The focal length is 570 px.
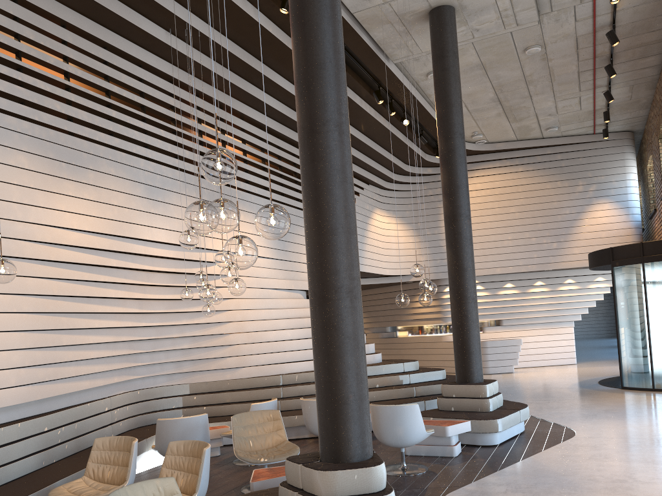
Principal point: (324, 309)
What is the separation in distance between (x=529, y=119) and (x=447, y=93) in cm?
642

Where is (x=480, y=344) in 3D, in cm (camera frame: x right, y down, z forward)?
(217, 49, 793)

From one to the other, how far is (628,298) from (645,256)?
0.84 m

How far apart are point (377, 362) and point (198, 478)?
19.9 feet

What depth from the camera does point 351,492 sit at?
3.68 meters

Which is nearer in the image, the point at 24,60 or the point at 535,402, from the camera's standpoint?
the point at 24,60

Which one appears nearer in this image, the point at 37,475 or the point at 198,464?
the point at 198,464

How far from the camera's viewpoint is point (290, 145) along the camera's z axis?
435 inches

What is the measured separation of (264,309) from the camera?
940cm

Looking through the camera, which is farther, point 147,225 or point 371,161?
point 371,161

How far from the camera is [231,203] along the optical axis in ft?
8.92

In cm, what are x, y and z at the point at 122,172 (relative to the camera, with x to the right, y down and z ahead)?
(-245, -167, 691)

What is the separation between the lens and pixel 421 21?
8381mm

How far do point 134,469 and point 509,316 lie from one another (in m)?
13.5

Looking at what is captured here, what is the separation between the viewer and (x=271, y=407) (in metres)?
7.07

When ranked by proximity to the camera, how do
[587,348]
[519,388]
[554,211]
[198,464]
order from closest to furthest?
[198,464]
[519,388]
[554,211]
[587,348]

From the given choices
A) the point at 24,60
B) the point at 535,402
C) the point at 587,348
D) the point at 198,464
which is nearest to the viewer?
the point at 198,464

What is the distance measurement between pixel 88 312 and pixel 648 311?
31.5 feet

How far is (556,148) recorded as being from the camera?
15.0 m

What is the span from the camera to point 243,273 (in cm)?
914

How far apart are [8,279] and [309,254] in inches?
77.9

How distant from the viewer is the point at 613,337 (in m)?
29.0

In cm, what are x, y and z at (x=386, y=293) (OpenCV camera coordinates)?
(195, -51, 1800)
